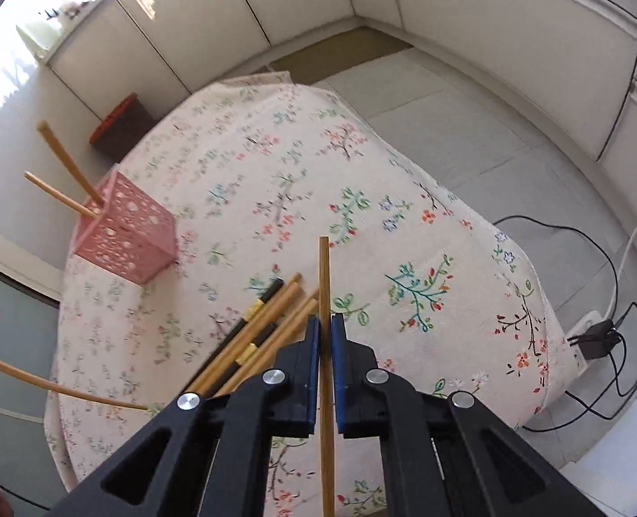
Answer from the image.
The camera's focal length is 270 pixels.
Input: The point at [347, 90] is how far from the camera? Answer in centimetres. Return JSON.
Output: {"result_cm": 70.9}
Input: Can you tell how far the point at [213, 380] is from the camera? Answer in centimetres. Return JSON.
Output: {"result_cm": 18.9}
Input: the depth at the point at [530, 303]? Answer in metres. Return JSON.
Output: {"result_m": 0.140}
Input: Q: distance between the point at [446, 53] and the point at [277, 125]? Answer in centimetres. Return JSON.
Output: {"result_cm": 68.2}
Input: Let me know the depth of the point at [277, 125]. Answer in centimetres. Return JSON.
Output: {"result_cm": 29.8}
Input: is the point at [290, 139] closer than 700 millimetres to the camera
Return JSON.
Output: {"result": true}
